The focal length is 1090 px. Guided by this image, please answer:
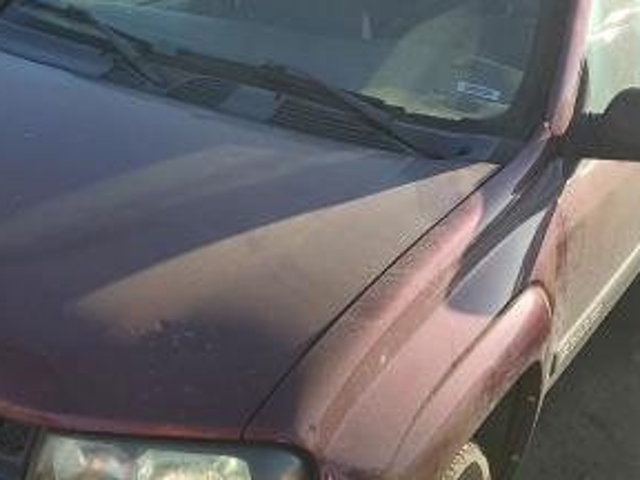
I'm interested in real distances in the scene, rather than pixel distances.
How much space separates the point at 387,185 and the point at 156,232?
56 cm

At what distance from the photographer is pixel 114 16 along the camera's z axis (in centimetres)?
304

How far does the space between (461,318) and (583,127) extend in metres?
0.83

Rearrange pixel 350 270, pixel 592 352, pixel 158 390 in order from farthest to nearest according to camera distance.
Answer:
pixel 592 352
pixel 350 270
pixel 158 390

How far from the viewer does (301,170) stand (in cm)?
238

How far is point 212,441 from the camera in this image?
65.6 inches

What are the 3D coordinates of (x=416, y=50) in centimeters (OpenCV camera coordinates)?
(24, -49, 282)

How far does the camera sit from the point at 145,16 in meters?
3.04

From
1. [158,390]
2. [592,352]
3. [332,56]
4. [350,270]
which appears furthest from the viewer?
[592,352]

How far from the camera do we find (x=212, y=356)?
176cm

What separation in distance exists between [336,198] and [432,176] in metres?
0.27

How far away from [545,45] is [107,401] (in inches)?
62.9

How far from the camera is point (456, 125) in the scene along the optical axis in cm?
266

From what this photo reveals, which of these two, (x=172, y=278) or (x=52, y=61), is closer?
(x=172, y=278)

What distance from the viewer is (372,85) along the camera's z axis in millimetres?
2744

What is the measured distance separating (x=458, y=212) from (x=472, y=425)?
0.45 metres

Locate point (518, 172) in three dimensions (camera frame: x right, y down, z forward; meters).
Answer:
(0.45, -0.15, 2.52)

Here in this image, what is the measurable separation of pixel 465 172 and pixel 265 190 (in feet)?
1.59

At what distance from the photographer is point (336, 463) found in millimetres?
1719

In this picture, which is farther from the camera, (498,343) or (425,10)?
(425,10)

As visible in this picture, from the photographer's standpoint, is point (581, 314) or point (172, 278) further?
point (581, 314)

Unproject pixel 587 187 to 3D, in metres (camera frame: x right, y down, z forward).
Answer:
(0.68, -0.14, 2.89)

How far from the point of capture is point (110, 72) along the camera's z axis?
9.13 feet
